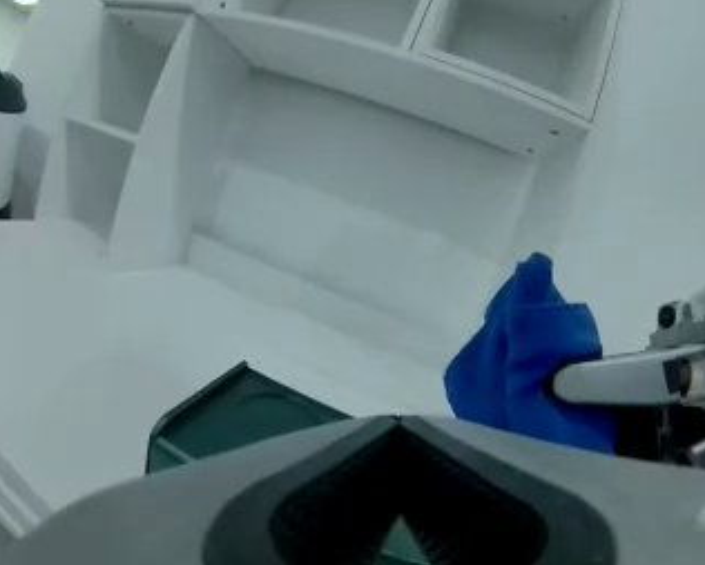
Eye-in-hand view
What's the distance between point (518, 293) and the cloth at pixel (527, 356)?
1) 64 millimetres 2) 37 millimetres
2
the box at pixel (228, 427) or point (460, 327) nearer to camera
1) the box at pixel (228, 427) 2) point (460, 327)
1
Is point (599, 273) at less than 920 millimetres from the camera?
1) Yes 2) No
1
